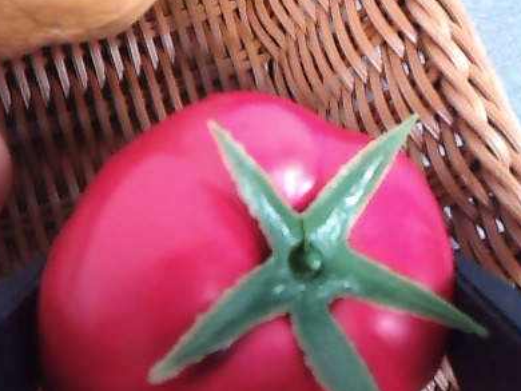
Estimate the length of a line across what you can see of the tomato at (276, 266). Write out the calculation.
Real size ≈ 6.9 cm
Edges: (47, 266), (453, 266)
Size in pixels = 453 - 47 = 406 px
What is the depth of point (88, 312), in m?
0.092
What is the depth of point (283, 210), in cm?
9.4
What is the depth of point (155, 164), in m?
0.103
